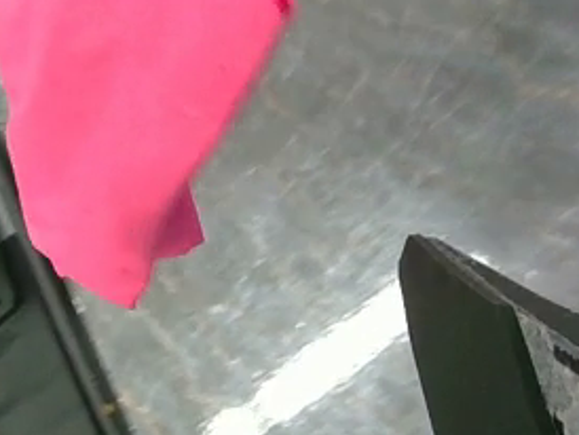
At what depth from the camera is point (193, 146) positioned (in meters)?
0.146

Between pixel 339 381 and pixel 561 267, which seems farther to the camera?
pixel 339 381

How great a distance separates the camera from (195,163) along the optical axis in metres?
0.148

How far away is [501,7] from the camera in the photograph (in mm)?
446

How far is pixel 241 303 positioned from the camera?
1.565 ft

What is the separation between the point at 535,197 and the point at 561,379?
33.9cm

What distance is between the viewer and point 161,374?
0.490 meters

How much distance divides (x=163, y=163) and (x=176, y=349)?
350 millimetres

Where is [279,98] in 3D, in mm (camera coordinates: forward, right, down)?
(493, -6, -71)

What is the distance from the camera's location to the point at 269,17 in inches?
4.81

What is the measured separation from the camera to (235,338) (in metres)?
0.475

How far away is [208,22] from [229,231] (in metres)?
0.361

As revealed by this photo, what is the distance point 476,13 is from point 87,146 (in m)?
0.331

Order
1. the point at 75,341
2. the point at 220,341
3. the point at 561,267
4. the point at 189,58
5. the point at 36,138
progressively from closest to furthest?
1. the point at 189,58
2. the point at 36,138
3. the point at 561,267
4. the point at 220,341
5. the point at 75,341

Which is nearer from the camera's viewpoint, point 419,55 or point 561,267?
point 561,267

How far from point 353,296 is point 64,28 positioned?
31.2cm

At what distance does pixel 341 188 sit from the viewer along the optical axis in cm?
46.5

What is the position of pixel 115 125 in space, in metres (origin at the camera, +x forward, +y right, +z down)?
(0.159, -0.034, -0.018)

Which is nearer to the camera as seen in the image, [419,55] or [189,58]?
[189,58]

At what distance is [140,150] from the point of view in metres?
0.156

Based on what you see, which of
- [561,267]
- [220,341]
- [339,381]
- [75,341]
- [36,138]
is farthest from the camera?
[75,341]

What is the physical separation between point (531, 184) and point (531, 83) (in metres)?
0.053

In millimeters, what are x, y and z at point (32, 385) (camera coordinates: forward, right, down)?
(526, -165, 108)
